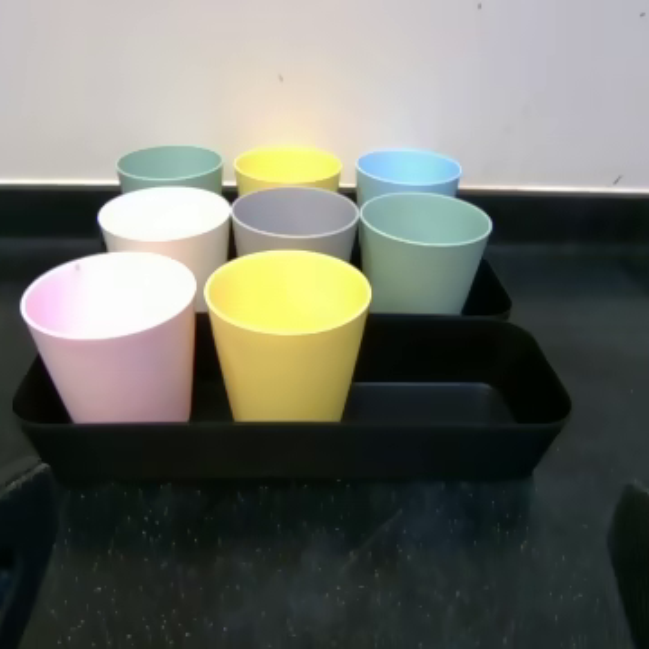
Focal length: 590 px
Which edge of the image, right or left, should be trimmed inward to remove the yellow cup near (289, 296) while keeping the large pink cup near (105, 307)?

right

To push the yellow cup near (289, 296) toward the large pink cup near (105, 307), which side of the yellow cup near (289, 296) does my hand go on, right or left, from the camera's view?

right

